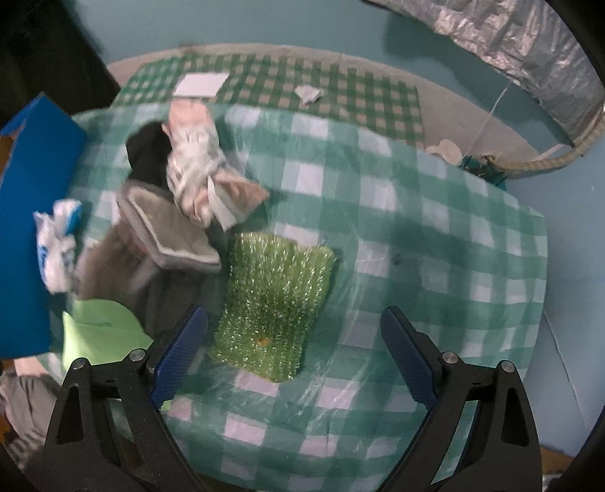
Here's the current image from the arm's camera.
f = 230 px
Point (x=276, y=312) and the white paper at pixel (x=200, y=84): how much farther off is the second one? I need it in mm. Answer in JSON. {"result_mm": 449}
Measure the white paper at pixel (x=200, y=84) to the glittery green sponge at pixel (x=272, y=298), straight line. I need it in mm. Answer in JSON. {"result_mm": 806}
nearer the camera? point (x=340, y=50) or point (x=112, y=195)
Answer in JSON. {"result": "point (x=112, y=195)"}
